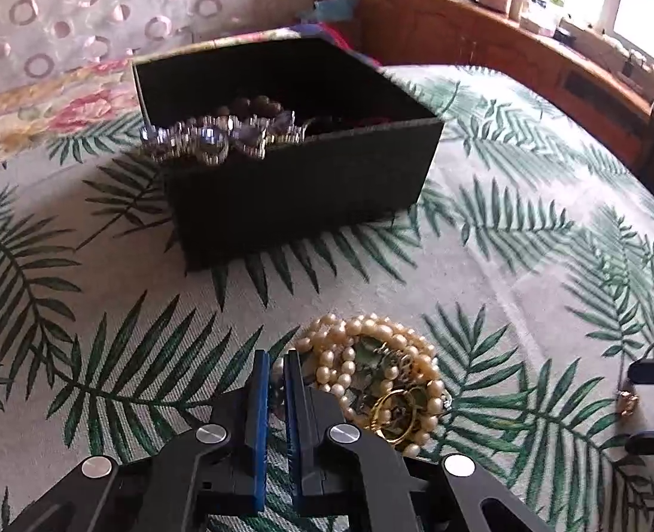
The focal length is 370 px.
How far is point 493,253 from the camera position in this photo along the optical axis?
18.7cm

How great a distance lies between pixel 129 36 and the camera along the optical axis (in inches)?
55.21

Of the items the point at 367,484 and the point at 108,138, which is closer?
the point at 367,484

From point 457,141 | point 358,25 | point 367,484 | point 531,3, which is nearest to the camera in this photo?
point 367,484

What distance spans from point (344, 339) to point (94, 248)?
0.129m

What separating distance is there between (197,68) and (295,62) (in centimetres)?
6.6

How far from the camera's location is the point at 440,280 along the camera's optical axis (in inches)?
6.70

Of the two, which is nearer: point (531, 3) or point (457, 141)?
point (457, 141)

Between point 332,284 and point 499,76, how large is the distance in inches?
15.70

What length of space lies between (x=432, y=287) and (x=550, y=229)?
0.112 meters

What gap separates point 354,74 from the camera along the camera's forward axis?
0.201 m

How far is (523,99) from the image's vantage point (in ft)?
1.146

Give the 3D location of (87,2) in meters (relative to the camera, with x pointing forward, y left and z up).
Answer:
(1.130, 1.077, 1.283)

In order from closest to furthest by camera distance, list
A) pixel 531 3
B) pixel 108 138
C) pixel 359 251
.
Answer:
pixel 359 251 < pixel 108 138 < pixel 531 3

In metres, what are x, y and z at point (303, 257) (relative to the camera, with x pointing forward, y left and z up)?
(0.169, 0.011, 0.004)

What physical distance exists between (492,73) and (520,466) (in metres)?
0.440

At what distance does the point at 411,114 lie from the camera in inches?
6.80

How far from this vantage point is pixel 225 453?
0.073 m

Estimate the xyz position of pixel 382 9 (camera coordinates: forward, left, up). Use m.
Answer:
(1.452, -0.313, 1.228)

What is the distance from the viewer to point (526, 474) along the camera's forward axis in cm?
11.6

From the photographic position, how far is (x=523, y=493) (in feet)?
0.362

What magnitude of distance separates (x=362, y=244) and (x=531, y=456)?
0.126 meters
